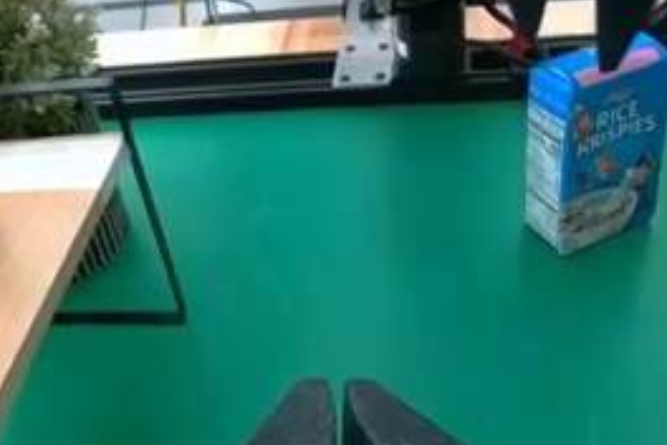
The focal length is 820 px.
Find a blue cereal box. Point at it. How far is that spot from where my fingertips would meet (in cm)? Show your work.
Where the fingertips would meet: at (338, 413), depth ≈ 11.0 cm
Blue cereal box: at (600, 112), depth ≈ 47.1 cm
Forward = object depth − fingertip depth = 47.1 − 11.0 = 36.1 cm
Right of the fingertips ≈ 18.5 cm
Down from the fingertips ≈ -11.0 cm
Total distance = √(forward² + right² + down²) = √(36.1² + 18.5² + (-11.0)²) = 42.0 cm
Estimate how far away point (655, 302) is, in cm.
49.3
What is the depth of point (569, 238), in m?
0.522
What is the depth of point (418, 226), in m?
0.577
